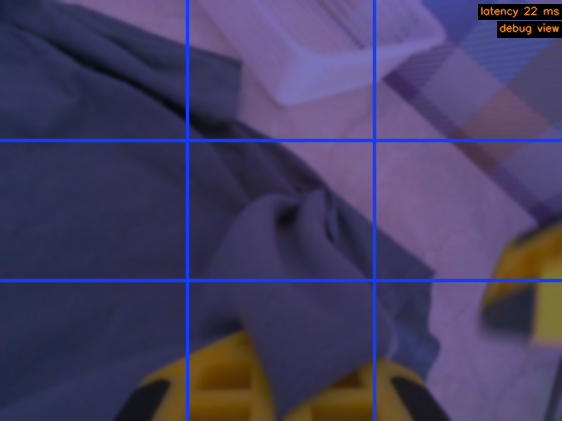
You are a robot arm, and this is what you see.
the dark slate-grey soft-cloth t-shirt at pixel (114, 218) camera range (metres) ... 0.287
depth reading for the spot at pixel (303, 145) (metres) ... 0.405
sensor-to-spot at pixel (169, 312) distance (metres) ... 0.265
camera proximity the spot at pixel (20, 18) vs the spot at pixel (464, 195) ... spot at pixel (20, 18)
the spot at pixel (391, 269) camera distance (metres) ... 0.334
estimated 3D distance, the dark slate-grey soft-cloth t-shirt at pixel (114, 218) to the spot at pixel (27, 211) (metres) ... 0.063
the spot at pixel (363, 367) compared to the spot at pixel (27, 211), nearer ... spot at pixel (363, 367)
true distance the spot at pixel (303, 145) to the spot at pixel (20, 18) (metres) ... 0.319
